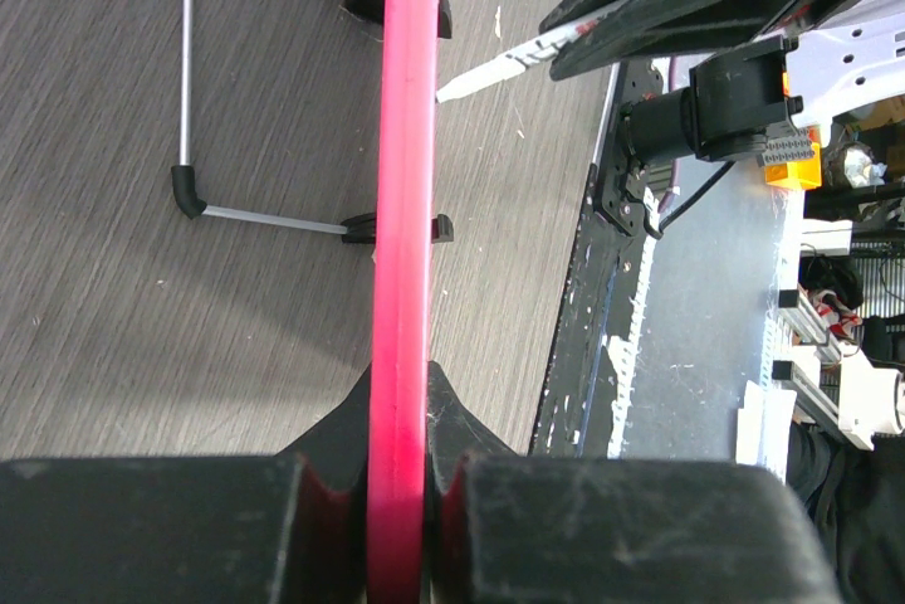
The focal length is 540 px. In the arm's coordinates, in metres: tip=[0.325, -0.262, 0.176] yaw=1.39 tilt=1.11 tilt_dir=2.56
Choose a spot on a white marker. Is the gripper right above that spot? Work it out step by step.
White marker: pixel (537, 50)
Spot straight below the gripper: (210, 365)
Error right in the picture: about 0.081 m
Error up in the picture: about 0.130 m
Picture right, in the arm's axes = (cos(yaw), sin(yaw)) = (cos(1.39), sin(1.39)) = (0.180, 0.984)
Picture up, in the arm's axes = (-sin(yaw), cos(yaw)) = (-0.984, 0.180)
Move = error right * picture right + error up * picture up = 0.081 * (0.180, 0.984) + 0.130 * (-0.984, 0.180) = (-0.113, 0.103) m
New position = tip + move = (0.325, -0.262) + (-0.113, 0.103) = (0.212, -0.159) m
Length of the move = sqrt((-0.113)^2 + 0.103^2) = 0.153 m
Lined up (within 0.02 m)? 0.153 >= 0.02, so no
